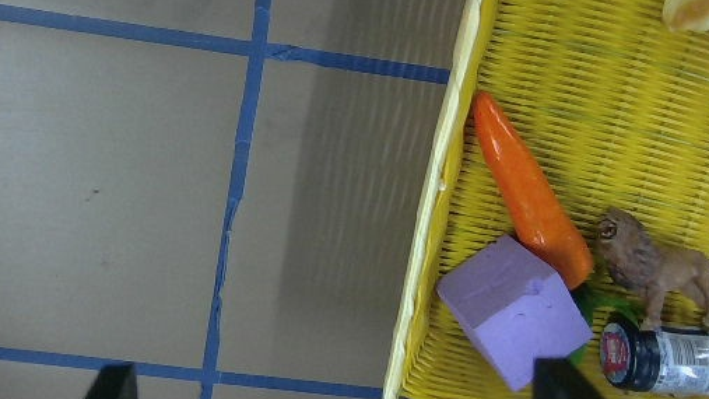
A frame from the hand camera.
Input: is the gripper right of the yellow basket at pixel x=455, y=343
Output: nope
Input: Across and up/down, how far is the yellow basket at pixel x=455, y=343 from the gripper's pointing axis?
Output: right by 10.5 cm, then down by 11.0 cm
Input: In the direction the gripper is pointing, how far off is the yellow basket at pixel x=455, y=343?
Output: around 27.8 cm
